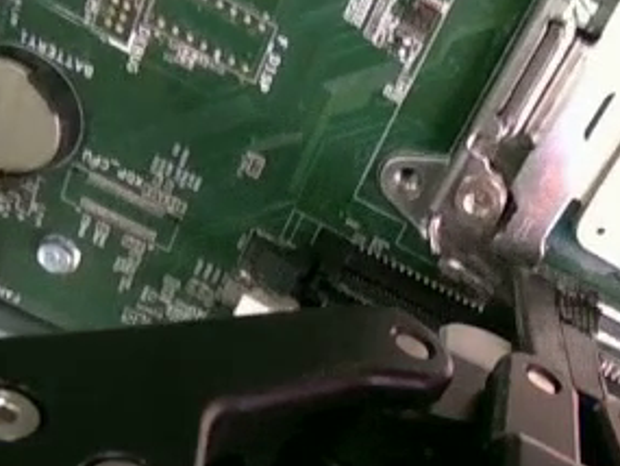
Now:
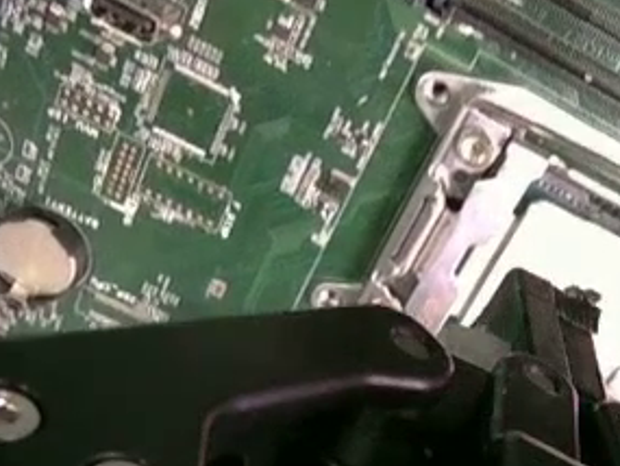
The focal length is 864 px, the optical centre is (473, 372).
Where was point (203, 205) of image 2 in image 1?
[236, 43]
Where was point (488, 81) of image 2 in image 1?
out of view
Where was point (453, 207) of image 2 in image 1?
[588, 37]
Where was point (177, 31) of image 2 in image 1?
out of view
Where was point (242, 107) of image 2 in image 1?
out of view
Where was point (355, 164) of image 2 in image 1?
out of view
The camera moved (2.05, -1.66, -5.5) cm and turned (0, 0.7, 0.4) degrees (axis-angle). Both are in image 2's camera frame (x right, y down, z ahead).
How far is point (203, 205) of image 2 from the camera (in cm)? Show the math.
Same point in image 1: (236, 43)
Lens distortion: small
With the camera's turn undone = (236, 43) rotated by (0, -0.7, -0.4) degrees = (222, 44)
Shift in y = 44 − 205 = -161 px
Pixels from centre = 44 − 372 = -328 px
Depth = (focal length × move down − pixels from centre × move ahead) / shift = (864 × (-1.66) − (-328) × (-5.5)) / (-161) = (-1434.24 − 1804) / (-161) = -3238.24 / (-161) = 20.1 cm
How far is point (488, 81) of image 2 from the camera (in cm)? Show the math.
Same point in image 1: out of view, so can't triangulate
Depth by eye ≈ 18.2 cm
